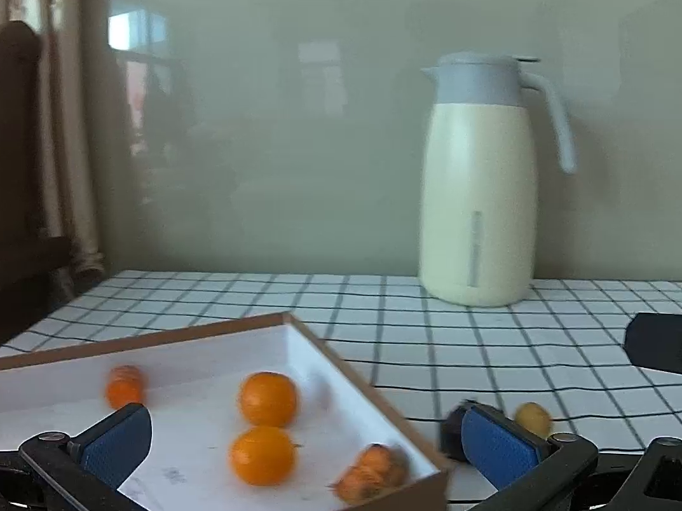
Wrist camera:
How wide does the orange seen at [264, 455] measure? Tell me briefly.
roughly 3.5 cm

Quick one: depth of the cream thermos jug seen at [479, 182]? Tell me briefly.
The camera is 45.1 cm from the cream thermos jug seen at [479, 182].

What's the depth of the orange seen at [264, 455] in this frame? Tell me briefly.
Roughly 23.7 cm from the viewpoint.

